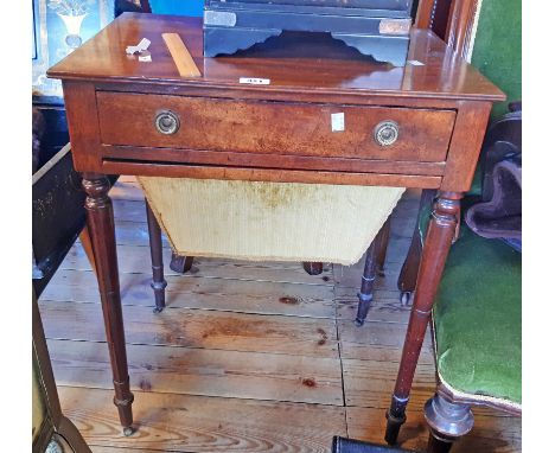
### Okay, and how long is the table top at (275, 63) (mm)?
~538 mm.

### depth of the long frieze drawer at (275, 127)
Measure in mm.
~1036 mm.

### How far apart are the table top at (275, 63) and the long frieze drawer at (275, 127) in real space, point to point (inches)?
~3.9 in.

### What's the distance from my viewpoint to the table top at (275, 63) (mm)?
~1087 mm.

